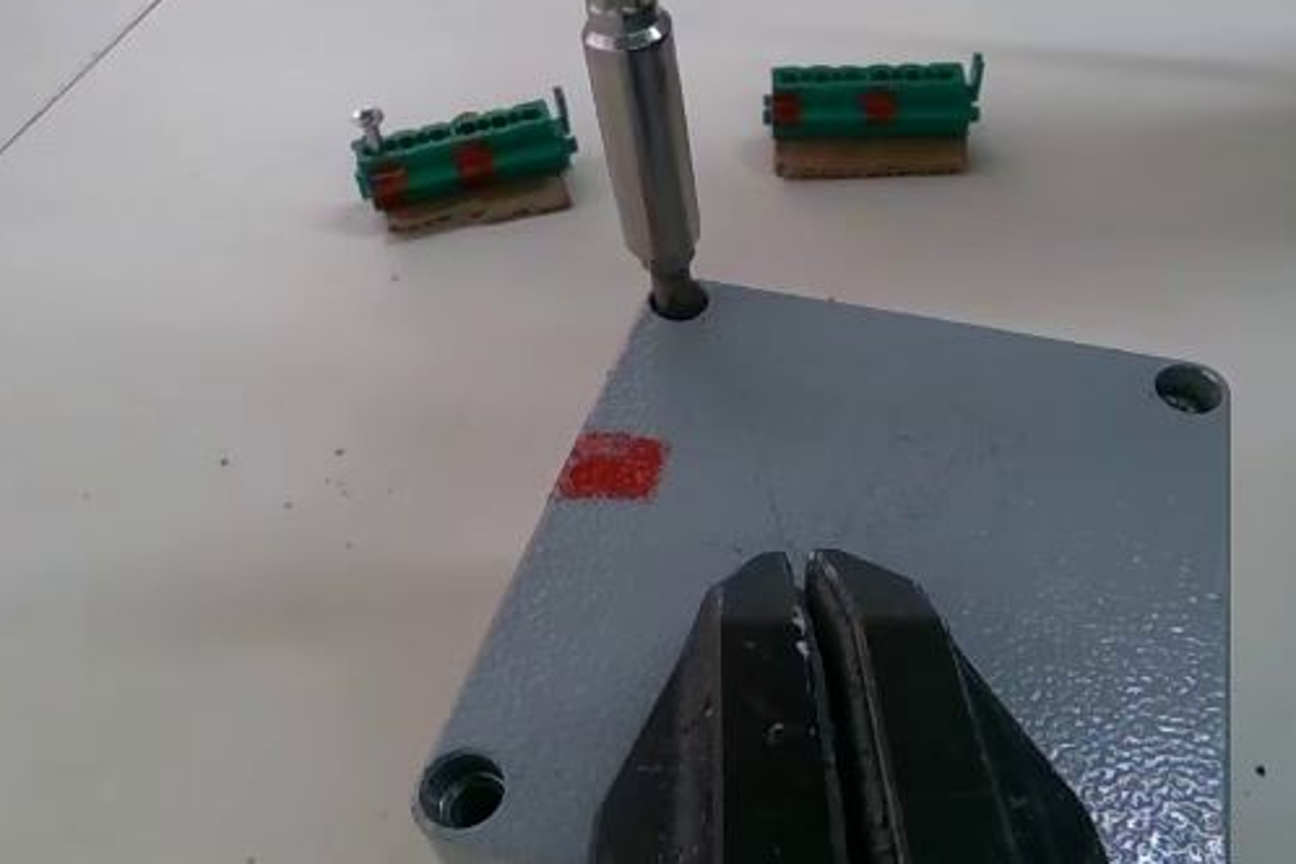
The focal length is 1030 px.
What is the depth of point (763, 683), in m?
0.08
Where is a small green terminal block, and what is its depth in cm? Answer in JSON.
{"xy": [511, 144], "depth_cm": 21.7}
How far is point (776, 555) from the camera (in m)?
0.10
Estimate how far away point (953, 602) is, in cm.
10.1
